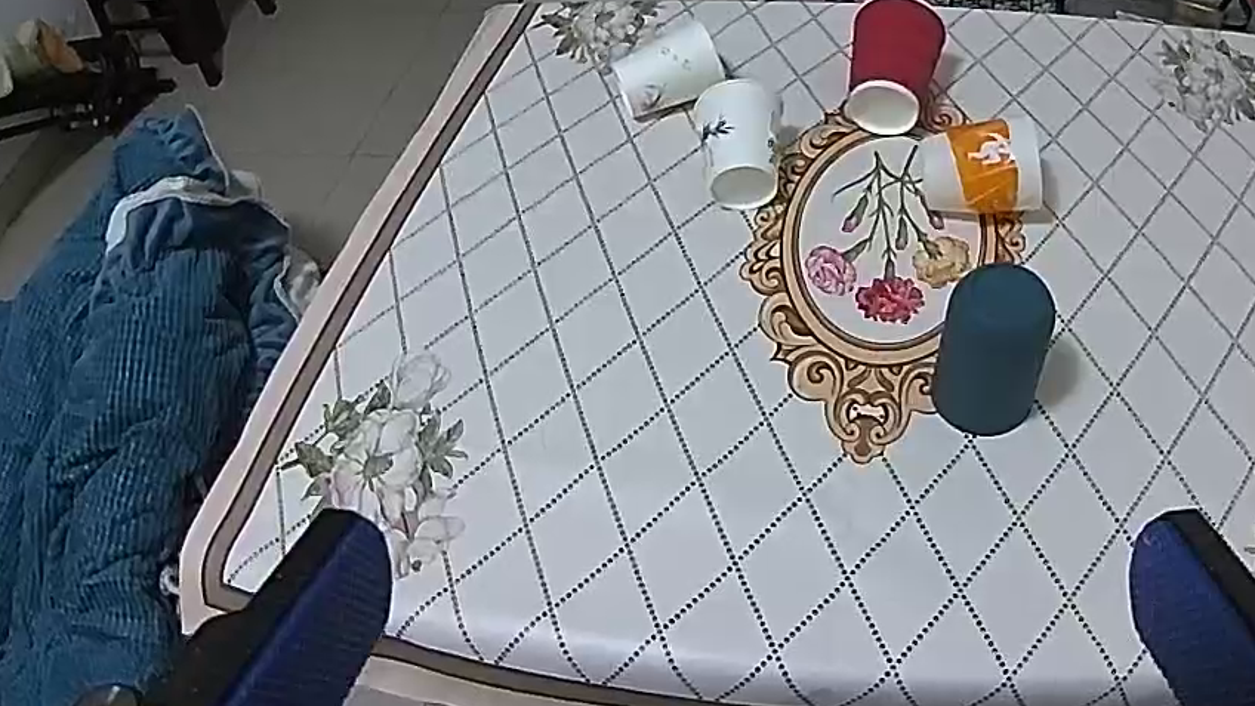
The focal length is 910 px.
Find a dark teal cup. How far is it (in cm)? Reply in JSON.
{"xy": [990, 348], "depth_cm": 53.6}
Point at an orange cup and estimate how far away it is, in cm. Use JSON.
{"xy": [983, 167], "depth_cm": 68.0}
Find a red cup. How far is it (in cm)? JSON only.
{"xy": [894, 64], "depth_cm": 77.5}
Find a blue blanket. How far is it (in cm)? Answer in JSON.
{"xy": [25, 429], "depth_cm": 95.5}
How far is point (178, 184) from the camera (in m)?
1.060
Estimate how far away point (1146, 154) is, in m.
0.776
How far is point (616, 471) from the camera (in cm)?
58.6
